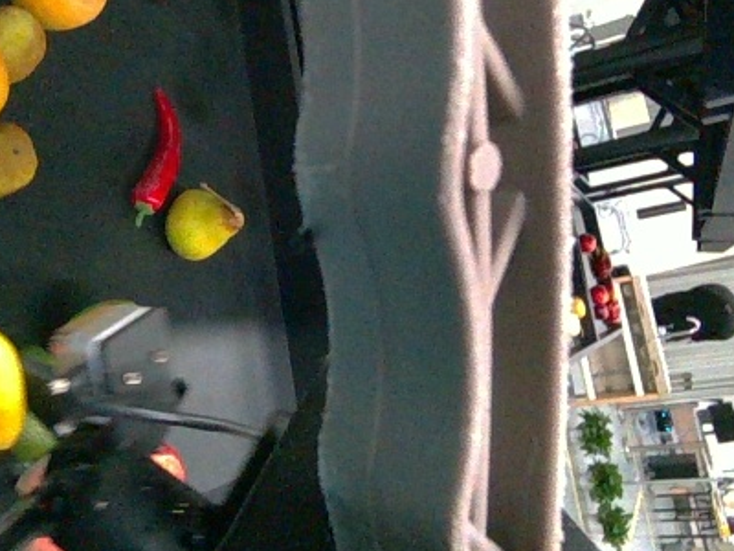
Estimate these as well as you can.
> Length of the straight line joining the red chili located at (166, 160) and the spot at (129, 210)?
The distance of the red chili located at (166, 160) from the spot at (129, 210) is about 2.8 inches.
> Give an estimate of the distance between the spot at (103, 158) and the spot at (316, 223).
Straight-line distance, the spot at (103, 158) to the spot at (316, 223): 26.1 inches.
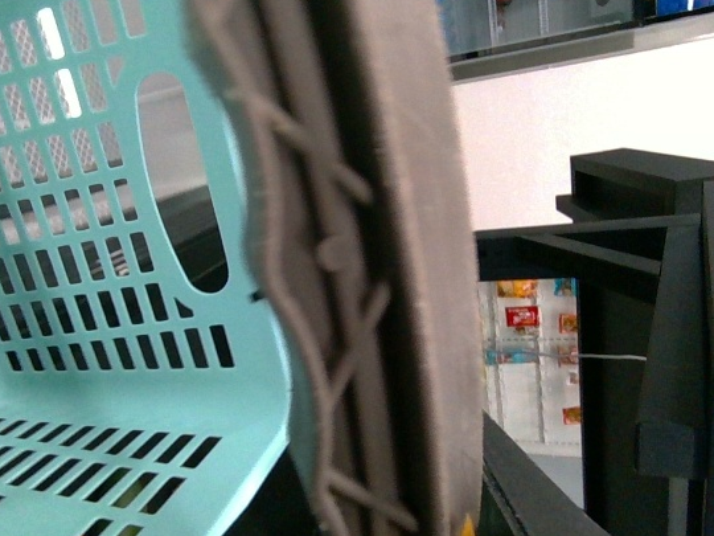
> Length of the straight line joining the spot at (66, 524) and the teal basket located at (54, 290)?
The distance of the spot at (66, 524) from the teal basket located at (54, 290) is about 5.1 inches.
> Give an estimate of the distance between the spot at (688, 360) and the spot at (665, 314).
Straight-line distance, the spot at (688, 360) to the spot at (665, 314): 3.0 inches.
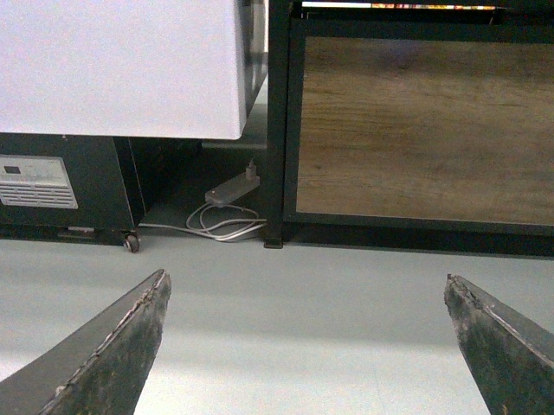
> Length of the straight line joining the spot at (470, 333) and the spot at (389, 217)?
The distance of the spot at (470, 333) from the spot at (389, 217) is about 33.1 inches.
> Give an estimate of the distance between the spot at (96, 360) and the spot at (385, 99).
Straight-line distance, the spot at (96, 360) to the spot at (385, 99): 30.3 inches.
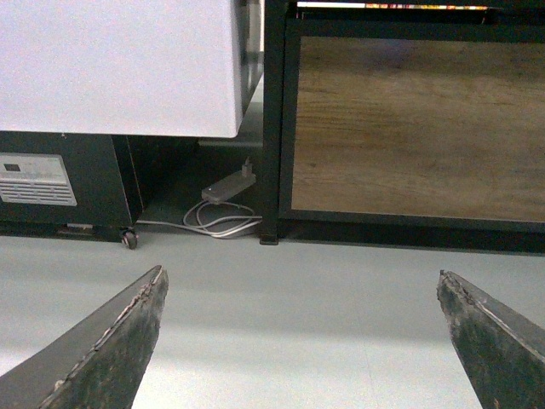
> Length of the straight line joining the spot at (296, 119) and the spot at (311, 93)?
The distance of the spot at (296, 119) from the spot at (311, 93) is about 2.6 inches.
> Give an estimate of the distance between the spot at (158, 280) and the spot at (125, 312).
Straight-line distance, the spot at (158, 280) to the spot at (125, 312): 0.7 inches.
